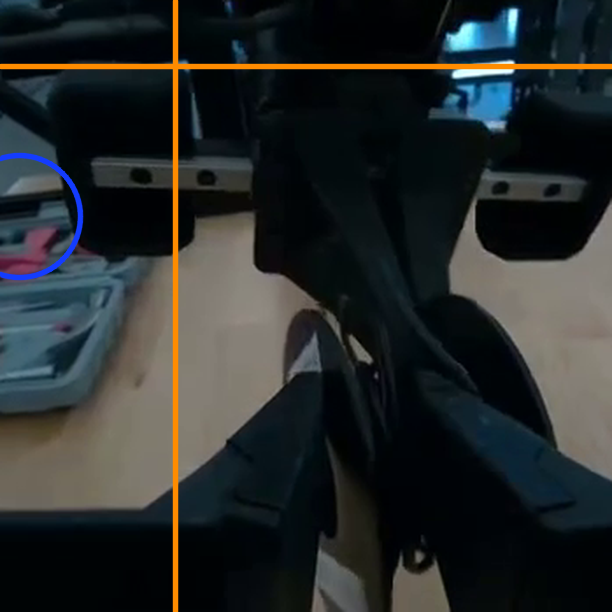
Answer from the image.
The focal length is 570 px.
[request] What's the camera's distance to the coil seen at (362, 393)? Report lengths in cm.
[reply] 10.9 cm.
